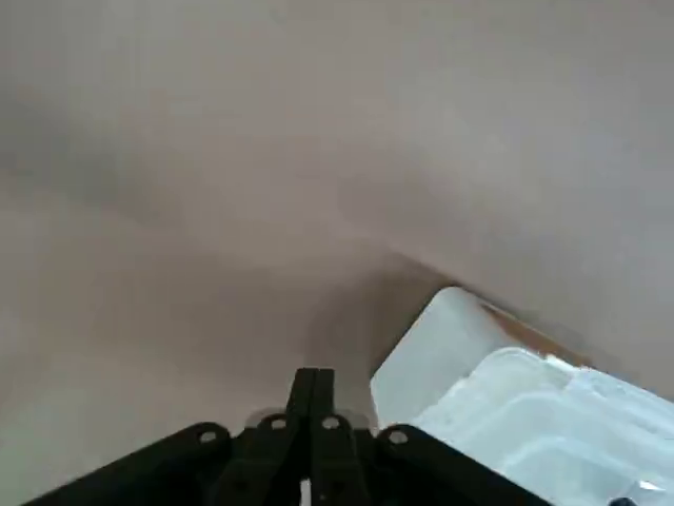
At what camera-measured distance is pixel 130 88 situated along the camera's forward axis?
0.27 m

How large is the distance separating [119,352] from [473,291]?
0.32 m

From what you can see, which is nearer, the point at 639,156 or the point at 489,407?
the point at 489,407

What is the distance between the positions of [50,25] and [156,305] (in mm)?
201

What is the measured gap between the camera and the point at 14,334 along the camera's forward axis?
32.6 cm

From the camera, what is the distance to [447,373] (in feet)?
0.97

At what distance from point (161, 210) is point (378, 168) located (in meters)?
0.17

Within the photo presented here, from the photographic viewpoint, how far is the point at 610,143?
33.2 centimetres

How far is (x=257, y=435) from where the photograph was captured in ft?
0.34

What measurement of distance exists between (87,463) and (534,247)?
46.8cm

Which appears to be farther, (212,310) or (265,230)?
(212,310)

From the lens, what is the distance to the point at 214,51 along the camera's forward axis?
263mm

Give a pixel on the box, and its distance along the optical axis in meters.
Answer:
(506, 390), 0.256 meters

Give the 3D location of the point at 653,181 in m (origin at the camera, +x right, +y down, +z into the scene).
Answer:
(0.274, -0.067, 0.353)

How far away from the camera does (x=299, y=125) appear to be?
0.954 ft

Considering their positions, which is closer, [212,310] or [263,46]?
[263,46]

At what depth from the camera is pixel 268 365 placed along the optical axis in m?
0.38

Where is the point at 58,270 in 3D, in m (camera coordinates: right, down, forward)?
(-0.214, 0.009, 0.309)
